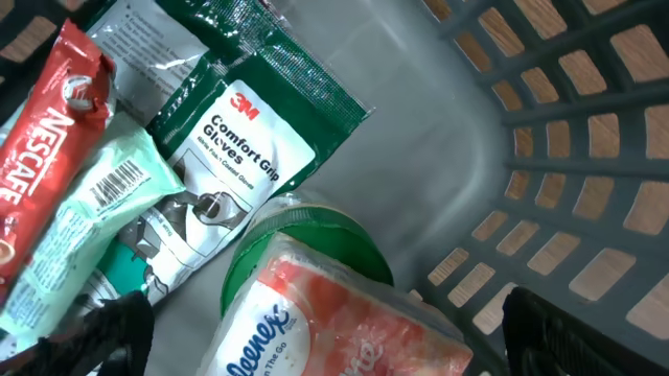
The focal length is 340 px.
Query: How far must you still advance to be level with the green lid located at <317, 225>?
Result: 0.031 metres
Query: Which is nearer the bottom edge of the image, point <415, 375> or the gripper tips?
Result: point <415, 375>
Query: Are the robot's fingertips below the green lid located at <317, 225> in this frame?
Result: yes
